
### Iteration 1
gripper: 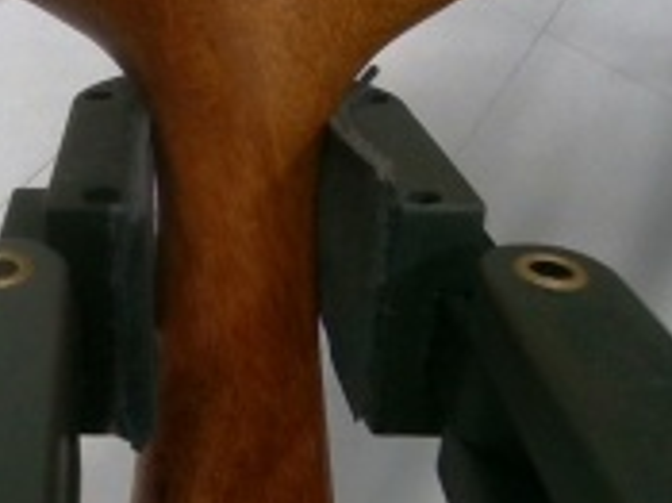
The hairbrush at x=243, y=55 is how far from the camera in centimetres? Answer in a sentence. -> The hairbrush at x=243, y=55 sits about 9.0 centimetres away.
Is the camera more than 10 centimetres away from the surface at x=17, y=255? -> No.
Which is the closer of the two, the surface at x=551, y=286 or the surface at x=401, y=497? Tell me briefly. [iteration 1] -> Should be the surface at x=551, y=286.
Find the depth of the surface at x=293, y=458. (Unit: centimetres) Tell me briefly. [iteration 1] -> 8.3 centimetres, roughly.

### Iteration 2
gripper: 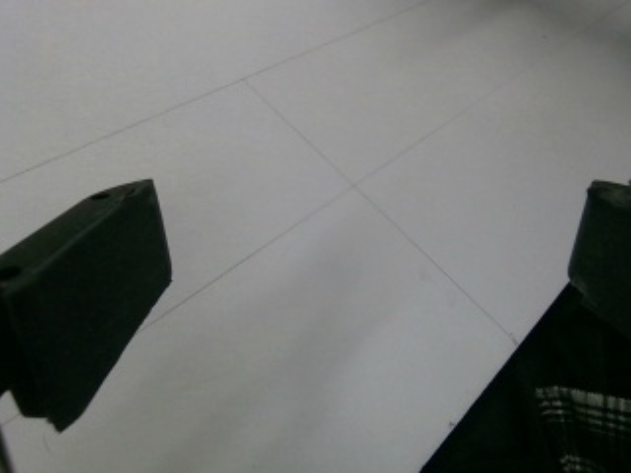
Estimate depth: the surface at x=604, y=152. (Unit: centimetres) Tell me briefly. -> Depth: 26.5 centimetres.
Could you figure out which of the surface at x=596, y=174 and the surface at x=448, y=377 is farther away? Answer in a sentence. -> The surface at x=596, y=174 is deeper.
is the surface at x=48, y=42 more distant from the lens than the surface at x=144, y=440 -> Yes.
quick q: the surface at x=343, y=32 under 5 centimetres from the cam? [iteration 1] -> No.
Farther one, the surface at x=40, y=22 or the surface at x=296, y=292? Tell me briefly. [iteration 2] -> The surface at x=40, y=22, by depth.
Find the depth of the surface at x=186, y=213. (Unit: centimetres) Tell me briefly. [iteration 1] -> 8.9 centimetres or so.
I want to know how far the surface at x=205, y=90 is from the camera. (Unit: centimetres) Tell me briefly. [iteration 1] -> Looks like 9.0 centimetres.
